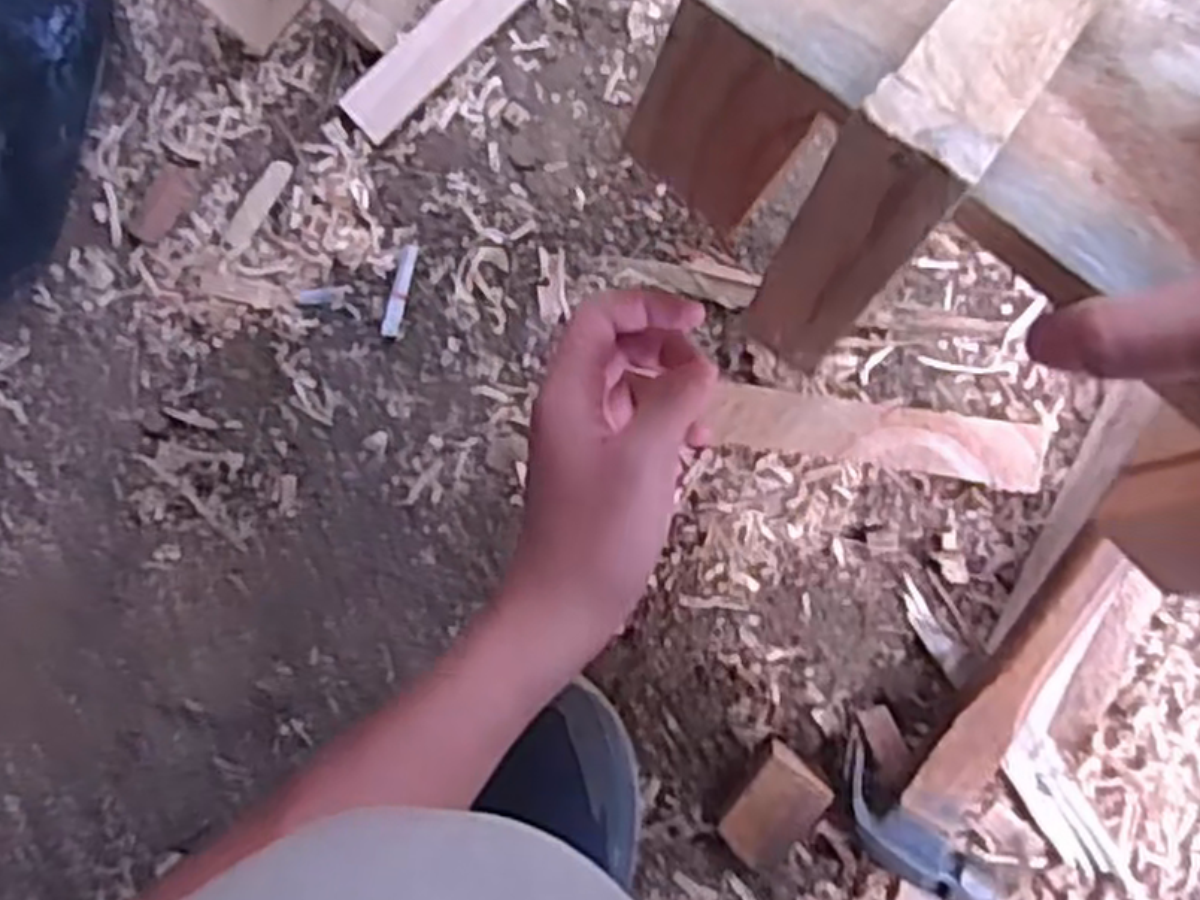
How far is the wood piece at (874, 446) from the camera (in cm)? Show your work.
Opposite edges: (705, 411), (1043, 463)
True size: about 16.5 cm
Size in pixels = sqrt((1043 - 705)^2 + (463 - 411)^2) = 342 px
Focal length: about 1110 px
Depth = focal length * true size / size in pixels = 1110 * 16.5 / 342 = 53.6 cm
